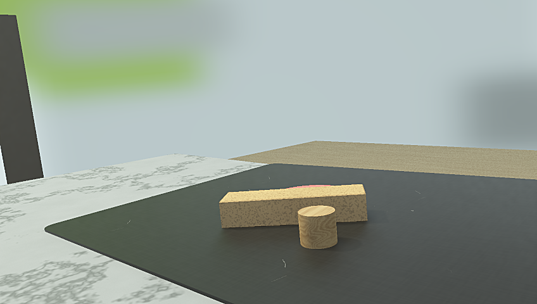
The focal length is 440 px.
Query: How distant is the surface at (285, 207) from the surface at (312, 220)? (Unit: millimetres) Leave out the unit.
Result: 63
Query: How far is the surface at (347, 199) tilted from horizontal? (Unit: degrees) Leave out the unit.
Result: 90
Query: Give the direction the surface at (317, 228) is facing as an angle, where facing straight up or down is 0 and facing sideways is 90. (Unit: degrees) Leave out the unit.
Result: 90
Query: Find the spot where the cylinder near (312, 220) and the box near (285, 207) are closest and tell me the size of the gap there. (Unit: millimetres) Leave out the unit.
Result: 30
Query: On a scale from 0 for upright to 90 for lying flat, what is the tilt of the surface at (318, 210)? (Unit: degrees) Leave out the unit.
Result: 90
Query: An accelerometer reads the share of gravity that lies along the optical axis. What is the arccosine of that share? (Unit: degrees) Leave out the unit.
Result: 82
